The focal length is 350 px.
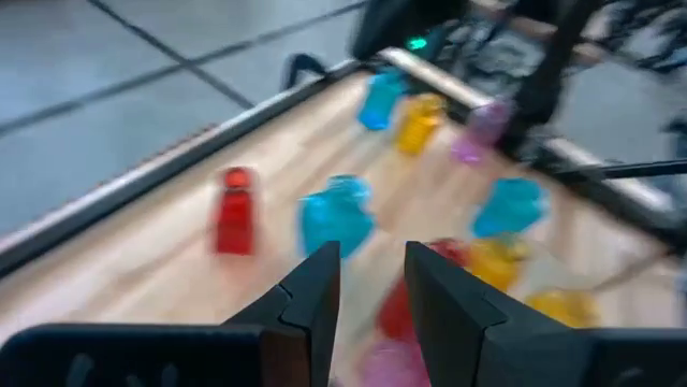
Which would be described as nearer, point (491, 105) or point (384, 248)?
point (384, 248)

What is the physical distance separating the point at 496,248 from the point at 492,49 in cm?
347.6

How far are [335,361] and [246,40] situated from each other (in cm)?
256.5

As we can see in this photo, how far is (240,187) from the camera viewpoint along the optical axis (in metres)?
0.362

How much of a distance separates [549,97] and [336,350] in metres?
0.565

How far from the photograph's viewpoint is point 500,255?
13.54 inches

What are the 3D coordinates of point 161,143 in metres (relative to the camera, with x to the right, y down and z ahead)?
(-0.871, -0.251, 1.634)

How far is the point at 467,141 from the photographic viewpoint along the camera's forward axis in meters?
0.658

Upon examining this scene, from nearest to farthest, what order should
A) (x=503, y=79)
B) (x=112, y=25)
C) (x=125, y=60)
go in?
1. (x=125, y=60)
2. (x=112, y=25)
3. (x=503, y=79)

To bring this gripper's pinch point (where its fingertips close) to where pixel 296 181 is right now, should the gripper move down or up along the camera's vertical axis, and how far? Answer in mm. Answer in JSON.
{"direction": "up", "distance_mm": 43}

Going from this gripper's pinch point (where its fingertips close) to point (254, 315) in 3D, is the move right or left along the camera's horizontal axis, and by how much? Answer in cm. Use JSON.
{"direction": "left", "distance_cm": 2.6}

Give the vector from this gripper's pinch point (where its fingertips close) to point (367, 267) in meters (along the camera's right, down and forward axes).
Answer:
(0.019, 0.075, 0.356)

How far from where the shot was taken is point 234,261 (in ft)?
1.380

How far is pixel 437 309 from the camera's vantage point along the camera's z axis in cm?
7.9

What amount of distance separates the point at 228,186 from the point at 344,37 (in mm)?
2915

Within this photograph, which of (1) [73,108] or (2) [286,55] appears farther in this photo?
(2) [286,55]

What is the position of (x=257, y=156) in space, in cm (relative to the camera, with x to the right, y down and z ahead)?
(-13.9, -6.3, 54.7)

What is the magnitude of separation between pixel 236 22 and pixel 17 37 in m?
1.296

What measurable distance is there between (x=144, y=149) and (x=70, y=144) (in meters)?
0.291

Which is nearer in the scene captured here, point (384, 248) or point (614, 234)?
point (384, 248)

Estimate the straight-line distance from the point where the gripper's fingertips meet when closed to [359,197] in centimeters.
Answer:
26.2

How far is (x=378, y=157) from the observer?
0.623 metres

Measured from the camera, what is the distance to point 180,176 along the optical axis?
1.581 feet

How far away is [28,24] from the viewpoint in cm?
196.1

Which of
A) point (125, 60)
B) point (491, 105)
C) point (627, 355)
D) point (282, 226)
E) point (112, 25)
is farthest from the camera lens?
point (112, 25)

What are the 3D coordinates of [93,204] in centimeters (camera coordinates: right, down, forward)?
(-29.9, 1.0, 40.9)

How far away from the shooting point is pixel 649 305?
55.1 cm
